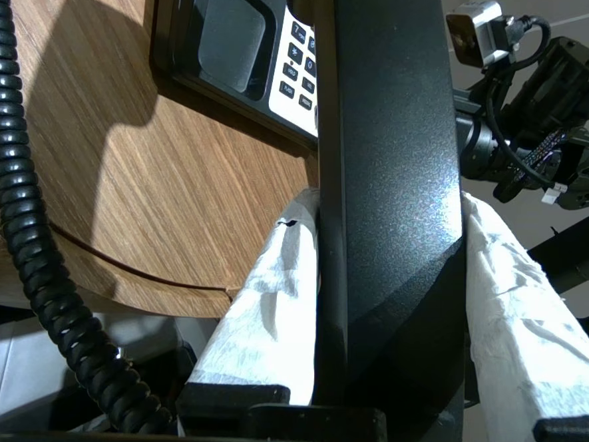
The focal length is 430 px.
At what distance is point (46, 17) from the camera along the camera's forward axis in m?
0.210

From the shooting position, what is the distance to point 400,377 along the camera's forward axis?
0.088 metres

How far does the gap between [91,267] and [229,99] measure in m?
0.124

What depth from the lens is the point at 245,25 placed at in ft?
0.874

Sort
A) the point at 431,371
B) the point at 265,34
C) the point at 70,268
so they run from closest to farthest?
the point at 431,371 → the point at 70,268 → the point at 265,34

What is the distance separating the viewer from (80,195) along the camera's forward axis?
0.220m

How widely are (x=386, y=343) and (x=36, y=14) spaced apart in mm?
213

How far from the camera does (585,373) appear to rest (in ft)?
0.191

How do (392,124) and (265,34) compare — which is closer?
(392,124)

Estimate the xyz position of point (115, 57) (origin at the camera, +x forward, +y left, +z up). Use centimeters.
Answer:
(23.6, 9.2, 8.5)

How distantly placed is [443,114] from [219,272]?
0.218 metres

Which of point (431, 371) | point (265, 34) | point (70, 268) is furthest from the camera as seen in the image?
point (265, 34)

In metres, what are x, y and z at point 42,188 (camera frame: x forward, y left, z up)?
(0.205, 0.111, 0.015)

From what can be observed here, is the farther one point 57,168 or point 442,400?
point 57,168

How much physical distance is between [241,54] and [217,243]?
12.0cm

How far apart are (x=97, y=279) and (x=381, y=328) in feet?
0.531

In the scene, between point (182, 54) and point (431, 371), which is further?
point (182, 54)

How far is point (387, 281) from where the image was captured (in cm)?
8.9

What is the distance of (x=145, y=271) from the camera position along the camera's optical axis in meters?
0.240

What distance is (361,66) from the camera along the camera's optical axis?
95mm

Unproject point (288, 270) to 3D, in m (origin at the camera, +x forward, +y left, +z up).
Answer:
(0.082, 0.001, -0.009)

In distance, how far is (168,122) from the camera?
26.5 centimetres

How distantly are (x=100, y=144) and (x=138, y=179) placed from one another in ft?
0.087
